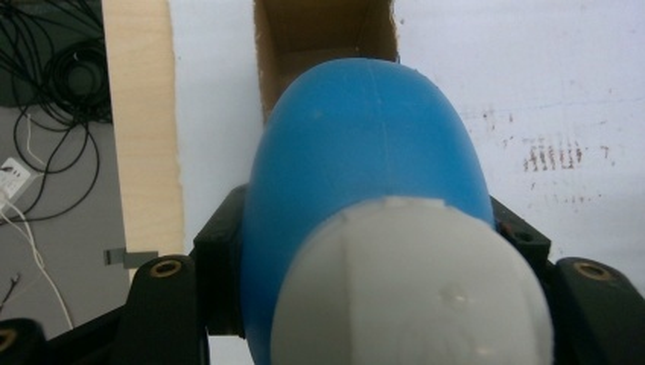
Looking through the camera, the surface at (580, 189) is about 0.40 m away.
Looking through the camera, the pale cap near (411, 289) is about 0.06 m away.
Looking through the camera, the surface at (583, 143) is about 0.40 m away.
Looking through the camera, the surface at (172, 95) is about 0.39 m away.
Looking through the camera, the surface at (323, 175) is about 0.08 m away.
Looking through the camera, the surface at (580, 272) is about 0.08 m away.
